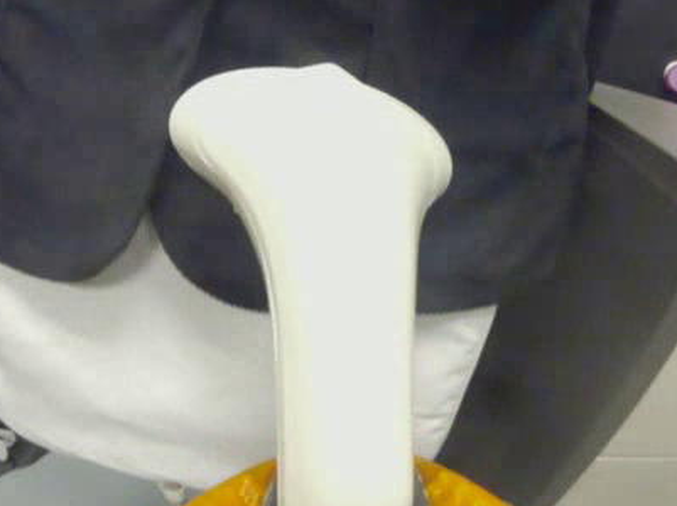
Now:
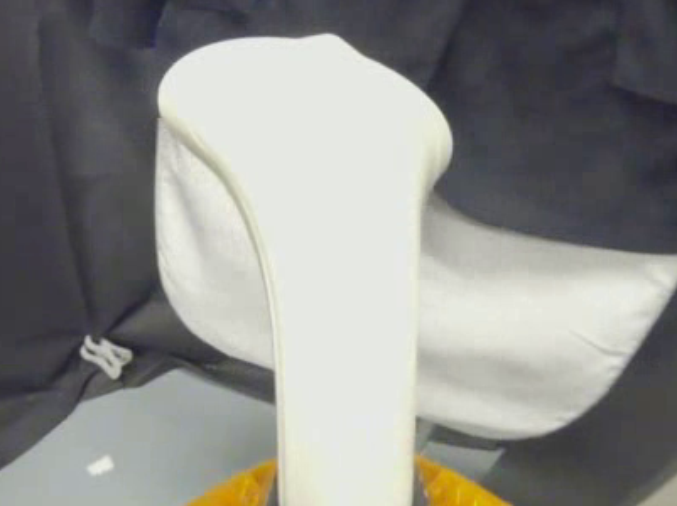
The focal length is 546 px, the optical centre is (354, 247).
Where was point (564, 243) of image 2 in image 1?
hidden
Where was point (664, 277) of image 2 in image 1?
[469, 332]
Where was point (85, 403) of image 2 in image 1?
out of view
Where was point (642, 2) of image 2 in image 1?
[395, 35]
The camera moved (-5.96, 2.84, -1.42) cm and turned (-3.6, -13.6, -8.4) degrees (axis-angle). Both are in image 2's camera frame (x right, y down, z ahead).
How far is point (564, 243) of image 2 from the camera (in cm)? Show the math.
Same point in image 1: hidden, so can't triangulate
Depth by eye ≈ 29.9 cm
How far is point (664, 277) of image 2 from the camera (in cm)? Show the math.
Same point in image 1: (469, 332)
Lens distortion: too large to triangulate
Depth by eye ≈ 28.7 cm
